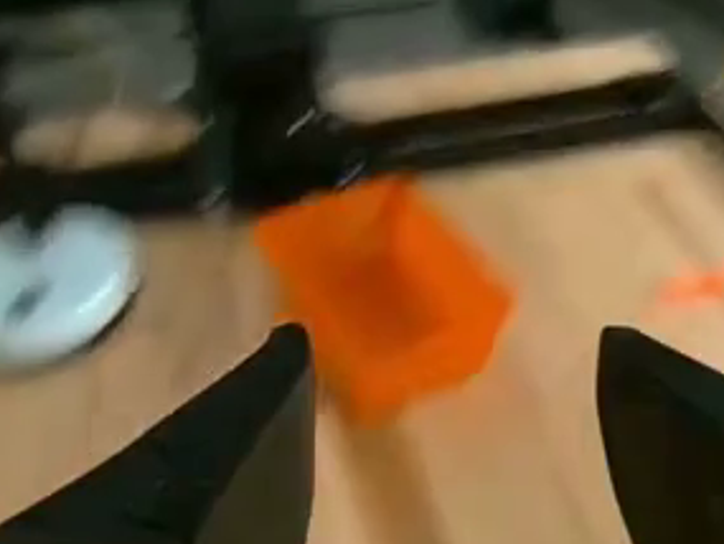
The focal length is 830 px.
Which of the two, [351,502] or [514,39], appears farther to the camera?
[514,39]

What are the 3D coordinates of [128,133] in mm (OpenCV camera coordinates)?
(-211, -127, 748)

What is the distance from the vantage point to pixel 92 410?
0.51 meters

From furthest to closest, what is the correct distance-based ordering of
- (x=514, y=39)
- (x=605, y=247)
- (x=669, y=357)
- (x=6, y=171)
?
1. (x=514, y=39)
2. (x=605, y=247)
3. (x=6, y=171)
4. (x=669, y=357)

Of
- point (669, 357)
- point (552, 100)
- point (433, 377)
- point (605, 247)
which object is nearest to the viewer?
point (669, 357)

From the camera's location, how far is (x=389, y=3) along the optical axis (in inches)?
116.95

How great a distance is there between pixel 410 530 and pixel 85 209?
0.35 metres

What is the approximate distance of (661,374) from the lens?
0.287 feet

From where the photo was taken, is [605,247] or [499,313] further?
[605,247]

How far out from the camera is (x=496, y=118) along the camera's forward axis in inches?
28.24

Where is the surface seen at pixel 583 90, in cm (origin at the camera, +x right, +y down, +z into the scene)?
(20.3, -16.7, 73.8)

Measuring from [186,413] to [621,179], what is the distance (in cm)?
63.0

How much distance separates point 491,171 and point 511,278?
13.5cm

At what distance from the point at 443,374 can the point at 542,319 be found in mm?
94

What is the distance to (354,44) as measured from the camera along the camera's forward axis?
107.17 inches

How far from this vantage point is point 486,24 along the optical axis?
274.8 centimetres

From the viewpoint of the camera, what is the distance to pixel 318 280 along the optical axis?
57.5 cm

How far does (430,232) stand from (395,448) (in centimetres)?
14.5

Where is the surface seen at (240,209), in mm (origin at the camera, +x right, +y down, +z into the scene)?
(-94, -49, 645)

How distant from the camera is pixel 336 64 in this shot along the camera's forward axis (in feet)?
8.58

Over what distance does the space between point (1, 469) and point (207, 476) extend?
465mm

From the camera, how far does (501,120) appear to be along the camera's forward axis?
71.3cm
